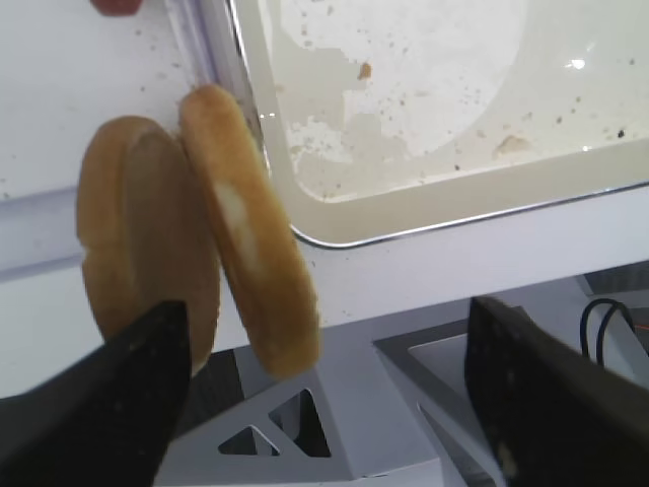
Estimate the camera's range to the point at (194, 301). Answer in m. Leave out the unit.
0.172

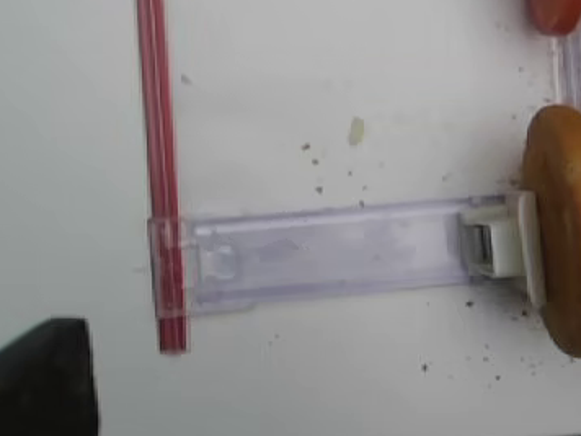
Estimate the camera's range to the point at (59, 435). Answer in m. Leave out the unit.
0.107

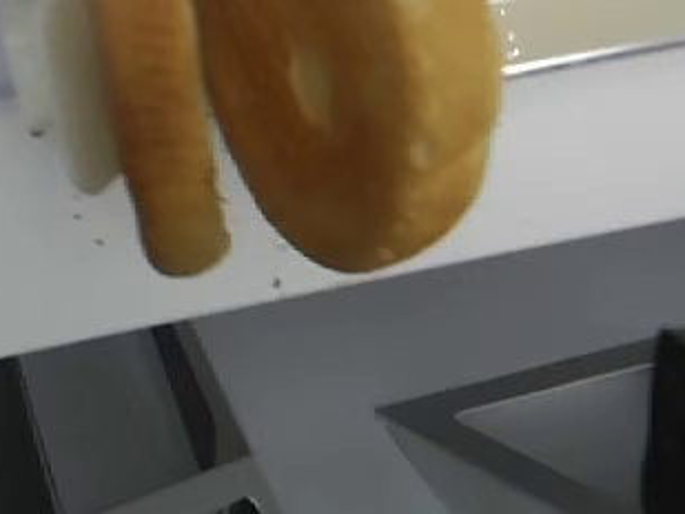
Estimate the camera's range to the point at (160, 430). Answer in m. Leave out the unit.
0.664

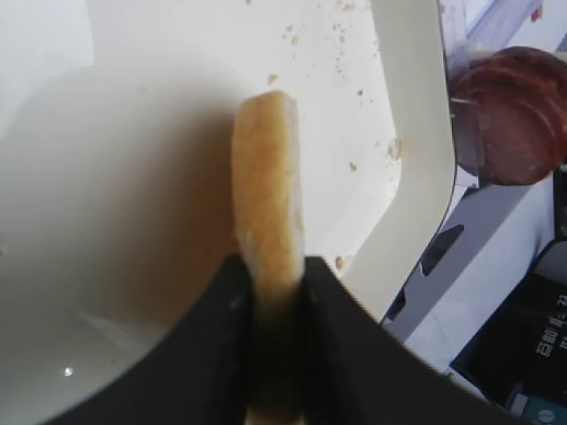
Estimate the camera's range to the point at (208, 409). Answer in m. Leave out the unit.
0.063

